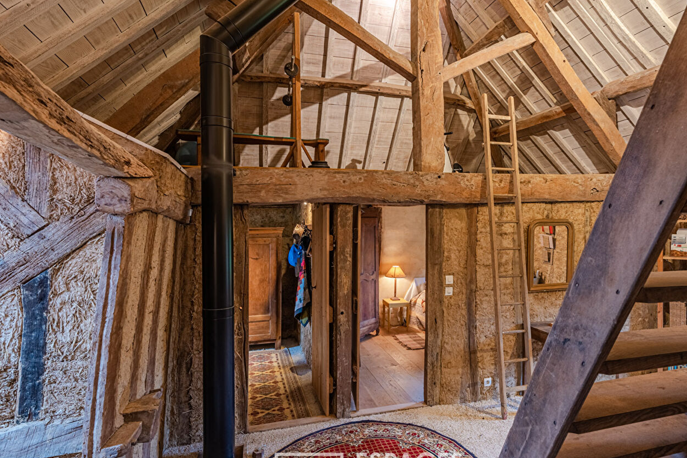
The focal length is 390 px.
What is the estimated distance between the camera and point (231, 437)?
120 inches

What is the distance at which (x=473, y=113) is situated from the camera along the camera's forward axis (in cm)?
610

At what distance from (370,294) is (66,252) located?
16.1ft

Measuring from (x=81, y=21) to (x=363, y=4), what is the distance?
12.1 feet

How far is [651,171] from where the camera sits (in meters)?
0.68

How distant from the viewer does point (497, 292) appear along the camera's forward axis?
362 cm

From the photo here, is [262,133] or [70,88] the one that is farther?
[262,133]

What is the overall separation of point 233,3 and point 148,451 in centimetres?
345

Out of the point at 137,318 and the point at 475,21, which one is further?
the point at 475,21

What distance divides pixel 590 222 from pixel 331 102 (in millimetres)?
3807

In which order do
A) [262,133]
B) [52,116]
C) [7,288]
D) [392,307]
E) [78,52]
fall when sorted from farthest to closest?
[392,307] → [262,133] → [78,52] → [7,288] → [52,116]

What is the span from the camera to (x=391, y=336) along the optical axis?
6.64 metres

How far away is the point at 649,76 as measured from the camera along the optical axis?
11.1 ft

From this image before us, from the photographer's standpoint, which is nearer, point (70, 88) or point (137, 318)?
point (137, 318)

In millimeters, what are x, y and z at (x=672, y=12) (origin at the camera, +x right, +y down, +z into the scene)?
(2789, -1830, 3032)

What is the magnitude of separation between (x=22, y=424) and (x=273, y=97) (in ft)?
14.7

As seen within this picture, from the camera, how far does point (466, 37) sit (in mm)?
5000

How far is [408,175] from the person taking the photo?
141 inches

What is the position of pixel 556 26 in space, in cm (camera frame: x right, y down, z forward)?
(221, -210, 382)

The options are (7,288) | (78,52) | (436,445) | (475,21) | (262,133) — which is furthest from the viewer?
(262,133)

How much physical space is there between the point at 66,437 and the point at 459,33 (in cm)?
555

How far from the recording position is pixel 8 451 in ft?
7.08

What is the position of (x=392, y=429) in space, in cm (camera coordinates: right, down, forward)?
(45, 178, 342)
